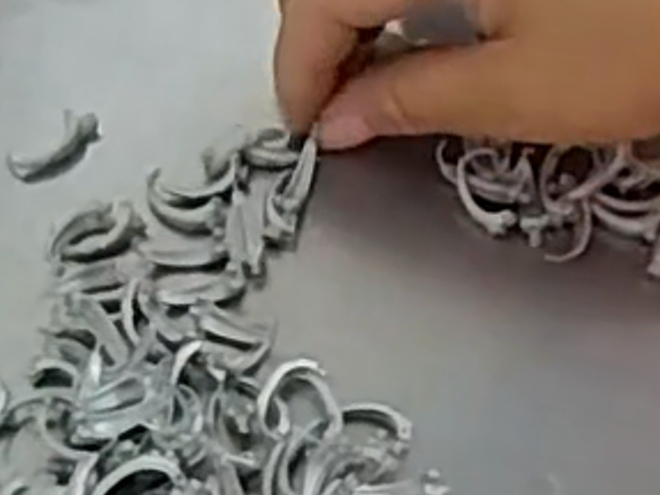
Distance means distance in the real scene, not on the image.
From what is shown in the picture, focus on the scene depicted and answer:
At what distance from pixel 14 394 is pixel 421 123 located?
0.361ft

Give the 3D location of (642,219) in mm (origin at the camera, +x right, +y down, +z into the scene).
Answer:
(72, -6, 302)

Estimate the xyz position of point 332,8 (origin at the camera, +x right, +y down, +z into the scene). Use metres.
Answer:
(0.000, -0.050, 0.276)

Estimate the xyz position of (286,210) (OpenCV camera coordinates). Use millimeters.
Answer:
(-10, -9, 303)

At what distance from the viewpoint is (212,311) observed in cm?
29.1

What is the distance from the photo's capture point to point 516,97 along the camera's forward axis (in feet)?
0.892

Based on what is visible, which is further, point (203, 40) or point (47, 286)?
point (203, 40)

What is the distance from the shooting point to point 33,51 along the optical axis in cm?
33.4

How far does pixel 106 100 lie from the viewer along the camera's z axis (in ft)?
1.069

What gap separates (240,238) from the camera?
0.984ft

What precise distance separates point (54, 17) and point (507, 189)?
0.127m

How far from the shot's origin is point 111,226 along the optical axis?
0.303 m

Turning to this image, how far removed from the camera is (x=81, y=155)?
319 millimetres

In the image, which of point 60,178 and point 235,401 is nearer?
point 235,401

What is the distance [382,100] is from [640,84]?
6.1 cm

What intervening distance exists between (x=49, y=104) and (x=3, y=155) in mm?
18

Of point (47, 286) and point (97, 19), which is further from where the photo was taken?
point (97, 19)

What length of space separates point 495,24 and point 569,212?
0.055 meters

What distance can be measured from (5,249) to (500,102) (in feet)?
0.393

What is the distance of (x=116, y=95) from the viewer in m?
0.327

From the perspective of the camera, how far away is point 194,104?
1.060 feet
